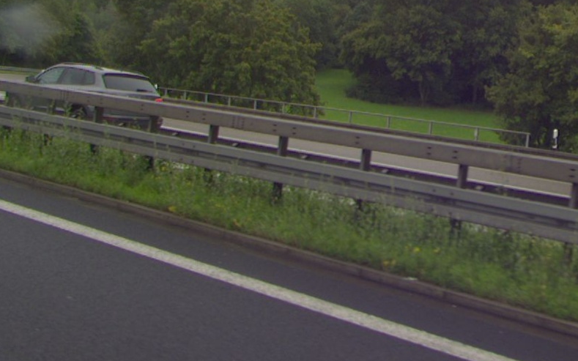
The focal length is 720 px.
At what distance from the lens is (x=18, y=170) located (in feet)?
38.9

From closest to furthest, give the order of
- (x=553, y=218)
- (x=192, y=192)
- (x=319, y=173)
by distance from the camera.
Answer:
1. (x=553, y=218)
2. (x=319, y=173)
3. (x=192, y=192)

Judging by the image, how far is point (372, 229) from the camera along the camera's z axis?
305 inches

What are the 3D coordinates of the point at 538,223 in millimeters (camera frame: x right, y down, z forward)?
(2342, 408, 6565)

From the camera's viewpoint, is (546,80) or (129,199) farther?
(546,80)

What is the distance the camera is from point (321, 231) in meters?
7.89

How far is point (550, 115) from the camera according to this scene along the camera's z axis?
30.0 m

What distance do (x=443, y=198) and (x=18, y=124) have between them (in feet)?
25.7

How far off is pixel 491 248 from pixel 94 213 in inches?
191

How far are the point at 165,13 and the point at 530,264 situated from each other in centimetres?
4194

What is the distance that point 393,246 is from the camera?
722cm

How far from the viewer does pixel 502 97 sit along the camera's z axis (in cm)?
2971

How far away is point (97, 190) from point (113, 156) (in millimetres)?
2617

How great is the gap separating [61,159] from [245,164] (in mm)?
3447

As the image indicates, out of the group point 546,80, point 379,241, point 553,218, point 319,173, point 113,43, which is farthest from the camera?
point 113,43

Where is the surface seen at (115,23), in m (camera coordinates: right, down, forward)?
(-10.47, -9.53, 48.29)

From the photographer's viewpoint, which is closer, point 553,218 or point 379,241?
point 553,218

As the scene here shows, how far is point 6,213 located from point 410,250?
14.7 feet

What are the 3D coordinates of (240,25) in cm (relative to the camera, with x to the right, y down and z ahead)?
(-245, -792, 3945)

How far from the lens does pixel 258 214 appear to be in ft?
28.7

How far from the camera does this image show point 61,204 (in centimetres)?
968

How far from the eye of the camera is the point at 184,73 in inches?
1741

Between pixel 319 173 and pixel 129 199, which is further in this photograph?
pixel 129 199
